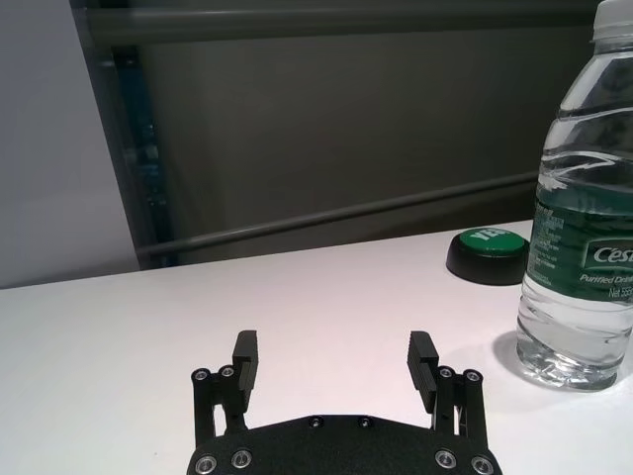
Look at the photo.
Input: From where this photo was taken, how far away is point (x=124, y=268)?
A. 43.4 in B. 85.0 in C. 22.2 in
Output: C
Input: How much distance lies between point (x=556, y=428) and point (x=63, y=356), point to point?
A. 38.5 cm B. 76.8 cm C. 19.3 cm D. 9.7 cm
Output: A
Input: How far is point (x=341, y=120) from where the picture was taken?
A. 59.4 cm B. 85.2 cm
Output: B
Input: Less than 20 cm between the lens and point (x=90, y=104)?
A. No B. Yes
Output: A
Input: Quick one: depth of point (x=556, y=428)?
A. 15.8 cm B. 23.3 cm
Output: B
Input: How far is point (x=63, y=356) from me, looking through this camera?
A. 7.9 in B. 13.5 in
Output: B
